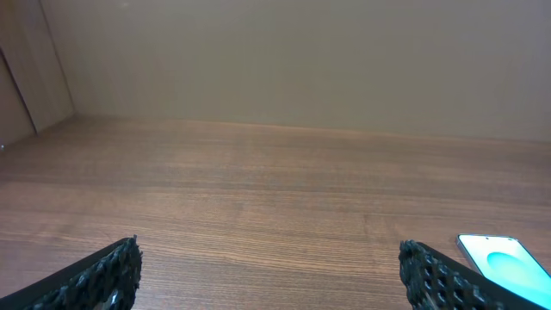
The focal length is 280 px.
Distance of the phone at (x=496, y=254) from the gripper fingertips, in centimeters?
33.6
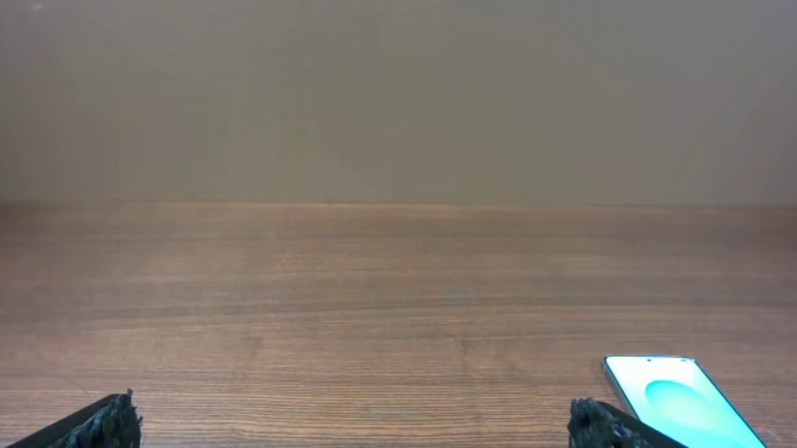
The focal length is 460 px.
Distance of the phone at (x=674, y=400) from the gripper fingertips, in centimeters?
31.7
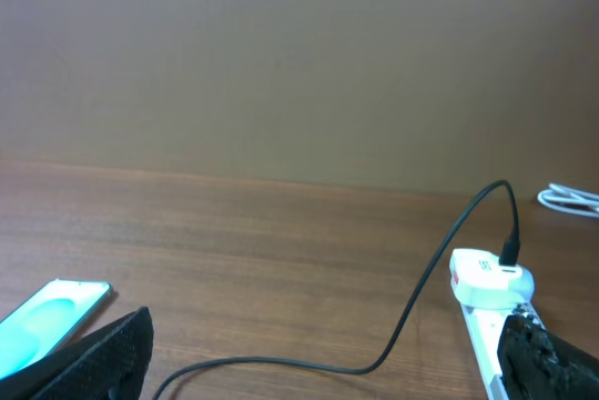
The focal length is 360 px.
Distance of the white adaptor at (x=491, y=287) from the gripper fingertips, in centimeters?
27.7
